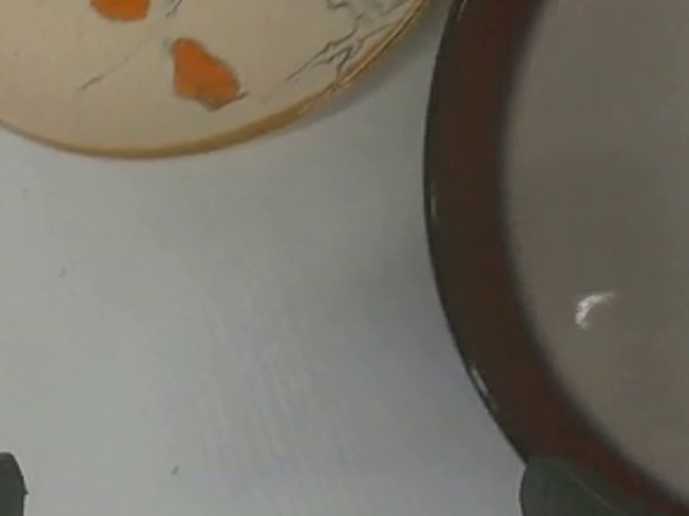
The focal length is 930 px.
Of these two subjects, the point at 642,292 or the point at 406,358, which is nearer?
the point at 642,292

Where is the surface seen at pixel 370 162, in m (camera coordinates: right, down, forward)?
(0.006, -0.024, 0.247)

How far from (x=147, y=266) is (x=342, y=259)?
6.4 cm

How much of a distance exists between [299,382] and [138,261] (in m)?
0.063

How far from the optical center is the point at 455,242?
22.1 centimetres

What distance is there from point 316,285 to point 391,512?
6.6 cm

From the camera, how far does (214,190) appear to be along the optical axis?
26.6 cm

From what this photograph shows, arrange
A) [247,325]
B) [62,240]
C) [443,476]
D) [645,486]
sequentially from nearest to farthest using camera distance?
[645,486] < [443,476] < [247,325] < [62,240]

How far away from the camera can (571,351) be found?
0.222 metres

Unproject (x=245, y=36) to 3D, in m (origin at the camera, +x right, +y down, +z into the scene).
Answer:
(-0.027, -0.057, 0.250)

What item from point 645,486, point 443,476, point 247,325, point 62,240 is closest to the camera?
point 645,486

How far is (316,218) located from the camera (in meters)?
0.254

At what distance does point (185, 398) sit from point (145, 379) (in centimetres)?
1.5

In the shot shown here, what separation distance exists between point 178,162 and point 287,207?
0.123ft

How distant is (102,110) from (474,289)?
117mm

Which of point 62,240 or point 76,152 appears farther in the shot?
point 62,240

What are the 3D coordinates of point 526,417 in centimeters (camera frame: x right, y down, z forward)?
(4.2, 3.8, 21.6)

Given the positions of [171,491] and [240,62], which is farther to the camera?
[171,491]

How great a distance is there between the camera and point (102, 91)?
0.264 metres

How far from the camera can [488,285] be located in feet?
0.731

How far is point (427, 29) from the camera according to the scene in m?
0.237

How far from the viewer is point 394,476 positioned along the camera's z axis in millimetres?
250

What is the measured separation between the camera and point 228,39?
25.3cm
